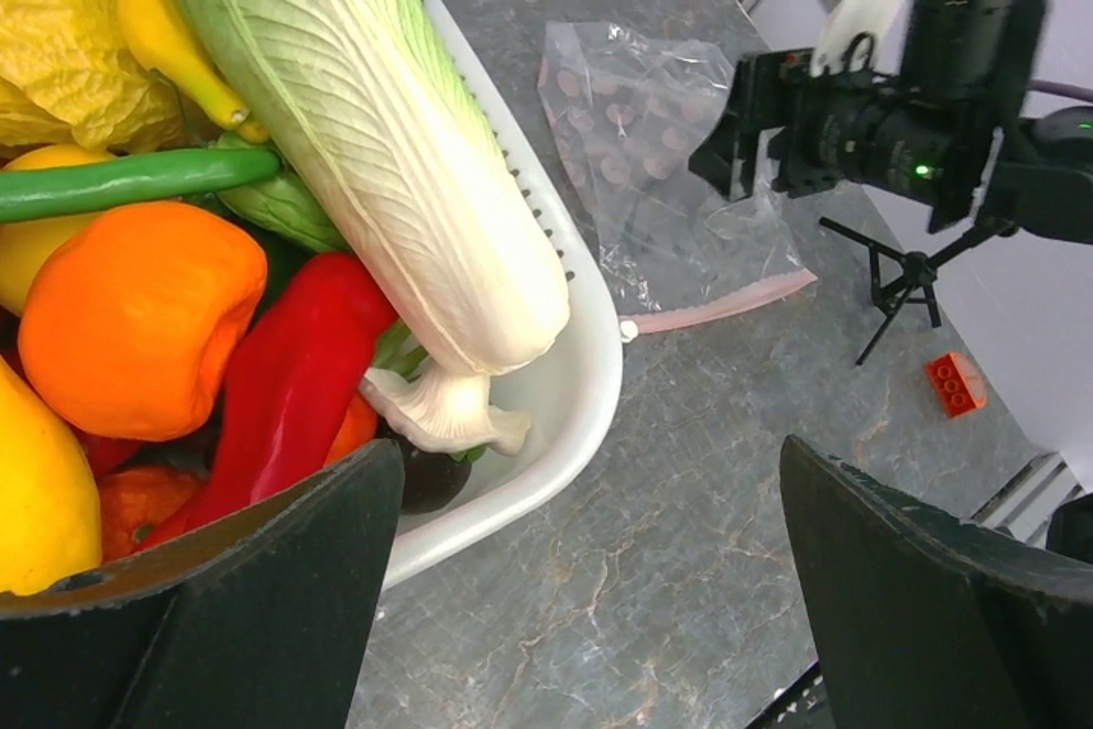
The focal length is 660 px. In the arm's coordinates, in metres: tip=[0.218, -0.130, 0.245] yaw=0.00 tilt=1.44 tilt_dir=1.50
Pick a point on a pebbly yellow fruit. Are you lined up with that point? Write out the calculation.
Pebbly yellow fruit: at (20, 494)
Going straight down, the gripper lands at: (453, 553)
Gap right in the image ≈ -0.125 m
Gap up in the image ≈ 0.006 m
Image right, in the arm's axes = (cos(yaw), sin(yaw)) = (cos(0.00), sin(0.00)) = (1.000, 0.000)
Image up, in the arm's axes = (-sin(yaw), cos(yaw)) = (0.000, 1.000)
Move = gap right × image right + gap up × image up = -0.125 × (1.000, 0.000) + 0.006 × (0.000, 1.000) = (-0.125, 0.006) m
Goal = tip + move = (0.218, -0.130) + (-0.125, 0.006) = (0.093, -0.124) m
Length of the move = √((-0.125)² + 0.006²) = 0.125 m
Lined up (within 0.02 m)? 0.125 ≥ 0.02, so no
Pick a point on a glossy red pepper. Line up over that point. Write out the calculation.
Glossy red pepper: at (302, 356)
Going straight down, the gripper lands at: (453, 553)
Gap right in the image ≈ -0.061 m
Gap up in the image ≈ 0.073 m
Image right, in the arm's axes = (cos(yaw), sin(yaw)) = (cos(0.00), sin(0.00)) = (1.000, 0.000)
Image up, in the arm's axes = (-sin(yaw), cos(yaw)) = (0.000, 1.000)
Move = gap right × image right + gap up × image up = -0.061 × (1.000, 0.000) + 0.073 × (0.000, 1.000) = (-0.061, 0.073) m
Goal = tip + move = (0.218, -0.130) + (-0.061, 0.073) = (0.157, -0.057) m
Length of the move = √((-0.061)² + 0.073²) = 0.095 m
Lined up before moving (within 0.02 m)? 0.095 ≥ 0.02, so no
